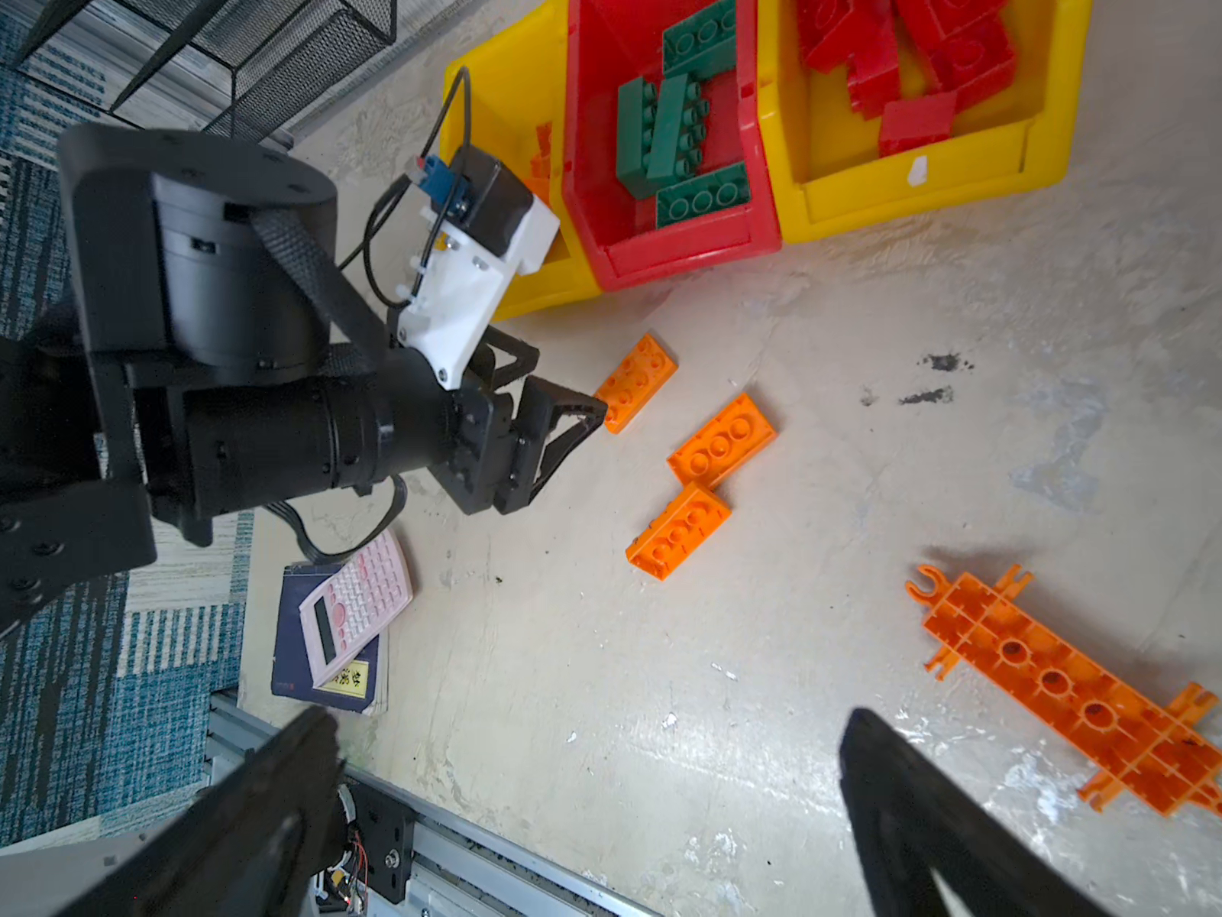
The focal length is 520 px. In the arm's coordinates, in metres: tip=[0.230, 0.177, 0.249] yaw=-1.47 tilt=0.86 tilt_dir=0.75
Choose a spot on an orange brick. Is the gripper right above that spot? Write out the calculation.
Orange brick: at (696, 513)
Going straight down, the gripper lands at: (829, 615)
Gap right in the image: about -0.069 m
Gap up in the image: about 0.054 m
Image right, in the arm's axes = (cos(yaw), sin(yaw)) = (cos(-1.47), sin(-1.47)) = (0.101, -0.995)
Image up, in the arm's axes = (-sin(yaw), cos(yaw)) = (0.995, 0.101)
Move = gap right * image right + gap up * image up = -0.069 * (0.101, -0.995) + 0.054 * (0.995, 0.101) = (0.047, 0.074) m
Target = tip + move = (0.230, 0.177) + (0.047, 0.074) = (0.277, 0.251) m
Distance to move = sqrt(0.047^2 + 0.074^2) = 0.088 m
Lined up (within 0.02 m)? 0.088 >= 0.02, so no
